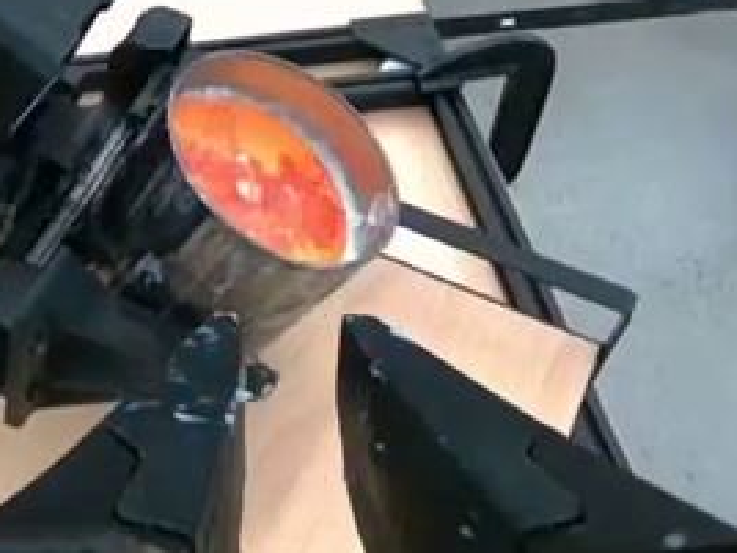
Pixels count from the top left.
- How far is the spot at (213,9) away from the spot at (488,381)?
A) 17.9 inches B) 12.0 inches
- A) 17.9 inches
- distance from camera to the spot at (292,430)?
A) 13.0 inches B) 19.7 inches
- A) 13.0 inches
- Report the depth value at the spot at (213,9).
A) 27.2 inches B) 18.6 inches
- A) 27.2 inches
- Work out how far the spot at (37,546) is from the spot at (292,430).
A) 23.2 inches B) 6.0 inches C) 11.8 inches D) 45.6 inches
- C) 11.8 inches
- Which one is farther, camera-wise: the spot at (732,502) or the spot at (611,9)?
A) the spot at (611,9) B) the spot at (732,502)
- A) the spot at (611,9)
- Find which of the spot at (37,546) and the spot at (724,257) lies farther from the camera.
A) the spot at (724,257) B) the spot at (37,546)
- A) the spot at (724,257)
- From this vantage point, how far off is the spot at (488,381)?
A) 7.0 inches B) 13.8 inches
- B) 13.8 inches
